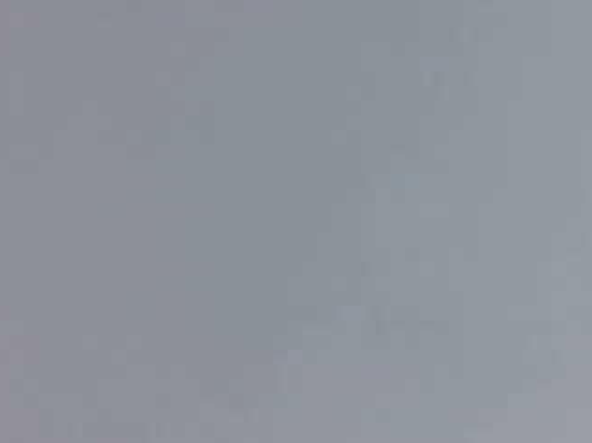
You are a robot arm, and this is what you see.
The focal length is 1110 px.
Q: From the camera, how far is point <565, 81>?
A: about 0.700 m
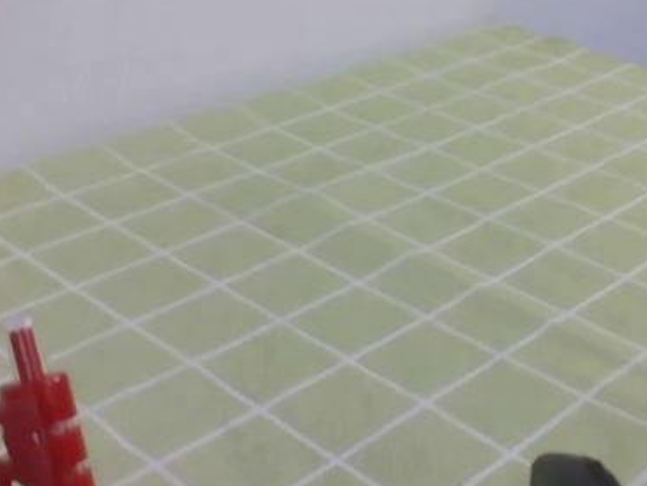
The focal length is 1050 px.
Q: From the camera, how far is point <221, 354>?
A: about 0.416 m
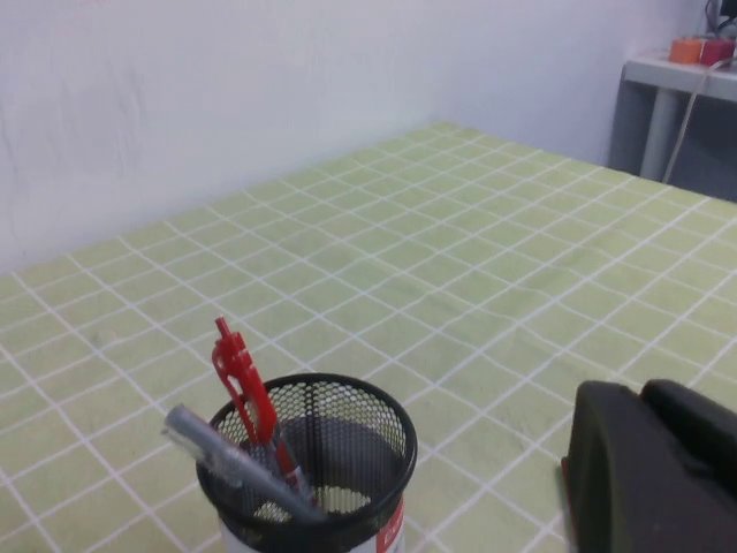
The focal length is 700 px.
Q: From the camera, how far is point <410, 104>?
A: about 0.887 m
